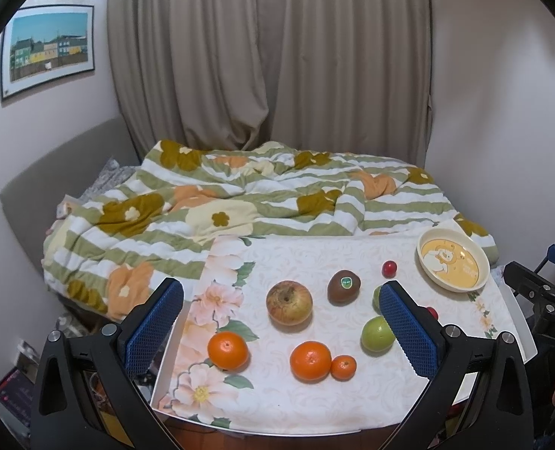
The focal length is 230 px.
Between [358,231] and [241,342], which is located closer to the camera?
[241,342]

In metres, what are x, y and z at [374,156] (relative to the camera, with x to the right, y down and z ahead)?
(0.622, -0.435, 1.356)

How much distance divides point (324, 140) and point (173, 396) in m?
1.573

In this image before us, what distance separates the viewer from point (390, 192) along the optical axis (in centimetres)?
100.3

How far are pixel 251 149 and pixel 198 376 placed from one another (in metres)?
1.403

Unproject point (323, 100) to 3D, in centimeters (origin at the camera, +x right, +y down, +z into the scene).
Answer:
(29.0, -79.2, 130.4)

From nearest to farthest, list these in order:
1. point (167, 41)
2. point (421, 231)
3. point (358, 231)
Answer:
point (421, 231)
point (358, 231)
point (167, 41)

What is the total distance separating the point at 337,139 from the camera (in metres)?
1.462

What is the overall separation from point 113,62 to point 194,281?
5.186 feet

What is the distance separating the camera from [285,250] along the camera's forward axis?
49.3 cm

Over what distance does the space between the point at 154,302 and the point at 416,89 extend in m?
1.711

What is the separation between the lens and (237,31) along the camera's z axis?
95.8cm

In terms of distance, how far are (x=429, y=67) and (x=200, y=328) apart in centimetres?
173.2

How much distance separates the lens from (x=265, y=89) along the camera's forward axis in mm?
1243

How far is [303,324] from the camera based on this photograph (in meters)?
0.353

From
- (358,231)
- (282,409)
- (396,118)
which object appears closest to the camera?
(282,409)

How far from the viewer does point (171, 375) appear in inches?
10.72

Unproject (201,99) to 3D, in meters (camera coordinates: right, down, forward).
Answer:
(-0.476, -0.772, 1.229)

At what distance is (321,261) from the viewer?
46.3cm

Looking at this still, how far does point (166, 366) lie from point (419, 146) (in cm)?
169.7

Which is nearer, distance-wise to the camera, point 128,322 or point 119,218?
point 128,322

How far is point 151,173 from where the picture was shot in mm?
1032

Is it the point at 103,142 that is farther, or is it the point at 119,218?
the point at 103,142
